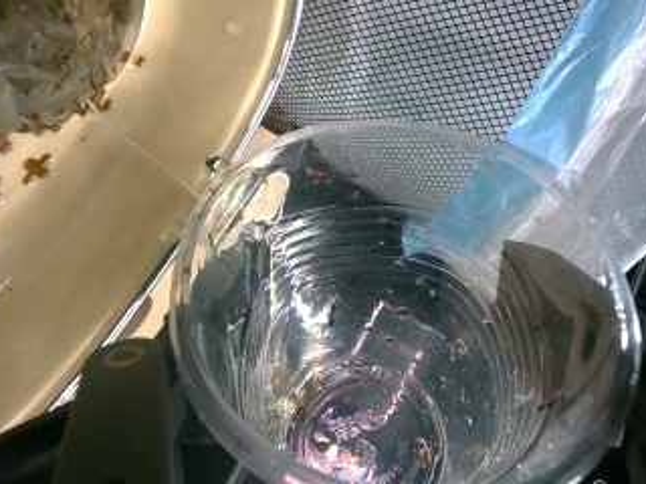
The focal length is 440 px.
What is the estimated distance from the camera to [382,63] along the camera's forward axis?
0.235m

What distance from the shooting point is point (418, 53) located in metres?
0.227

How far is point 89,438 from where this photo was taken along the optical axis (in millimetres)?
55

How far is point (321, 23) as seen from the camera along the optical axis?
0.768 feet

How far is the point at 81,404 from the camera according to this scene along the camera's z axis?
0.061m

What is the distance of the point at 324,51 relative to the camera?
0.799 feet

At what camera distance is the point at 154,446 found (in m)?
0.054

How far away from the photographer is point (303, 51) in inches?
9.87
